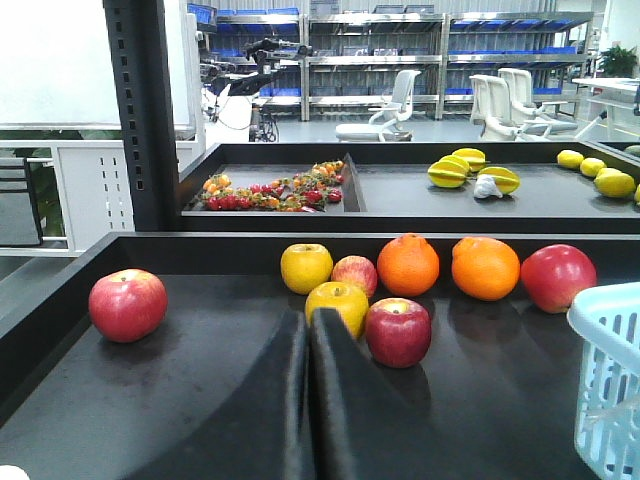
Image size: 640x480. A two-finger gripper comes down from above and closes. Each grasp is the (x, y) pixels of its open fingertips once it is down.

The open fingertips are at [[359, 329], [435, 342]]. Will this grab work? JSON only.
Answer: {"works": true}

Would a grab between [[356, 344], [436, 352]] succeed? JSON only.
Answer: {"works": false, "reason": "slips"}

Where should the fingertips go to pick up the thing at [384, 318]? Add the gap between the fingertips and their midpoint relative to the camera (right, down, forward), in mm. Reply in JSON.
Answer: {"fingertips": [[359, 328], [435, 337]], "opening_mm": 90, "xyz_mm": [116, 134, 596]}

